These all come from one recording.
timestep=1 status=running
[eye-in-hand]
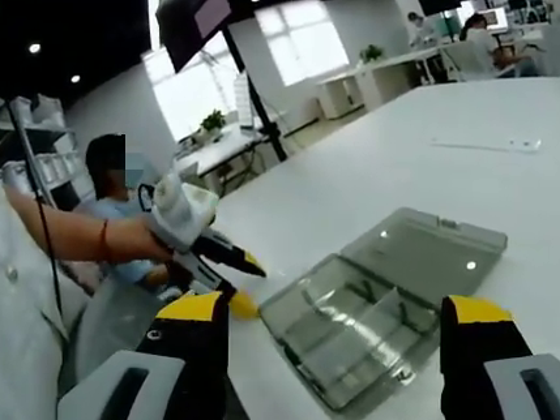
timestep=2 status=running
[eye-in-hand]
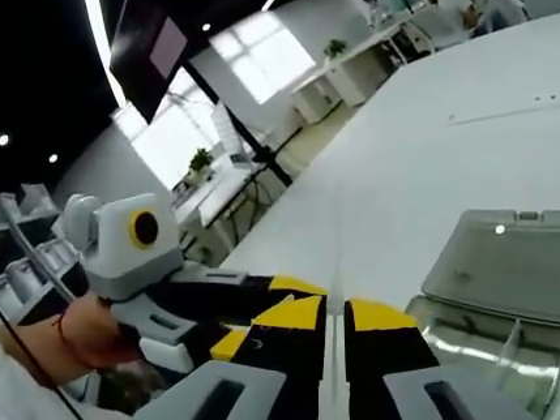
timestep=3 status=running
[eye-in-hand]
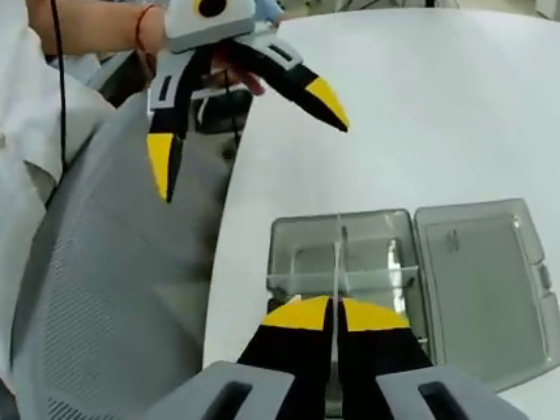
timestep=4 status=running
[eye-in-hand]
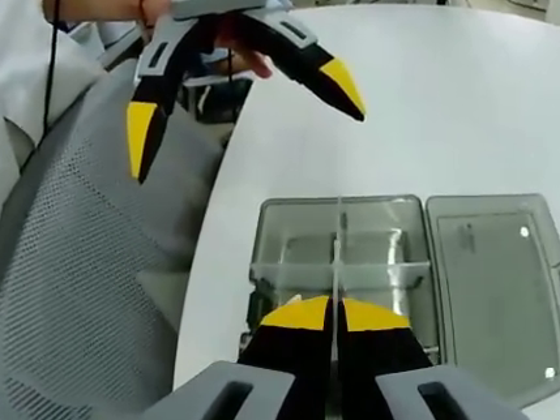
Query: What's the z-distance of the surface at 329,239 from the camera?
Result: 0.23 meters
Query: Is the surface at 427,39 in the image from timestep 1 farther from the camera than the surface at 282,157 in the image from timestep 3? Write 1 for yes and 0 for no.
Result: 1
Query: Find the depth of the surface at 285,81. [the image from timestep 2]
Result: 4.99 meters
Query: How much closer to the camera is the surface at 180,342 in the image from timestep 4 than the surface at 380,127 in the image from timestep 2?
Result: 0.50 meters
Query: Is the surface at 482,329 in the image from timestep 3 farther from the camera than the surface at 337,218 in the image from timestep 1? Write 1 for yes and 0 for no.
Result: 0
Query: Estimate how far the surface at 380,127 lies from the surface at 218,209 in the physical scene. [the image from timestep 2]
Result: 0.54 meters
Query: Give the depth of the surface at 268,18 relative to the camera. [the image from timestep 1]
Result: 4.46 meters
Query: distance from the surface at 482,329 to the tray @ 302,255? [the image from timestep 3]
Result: 0.18 meters
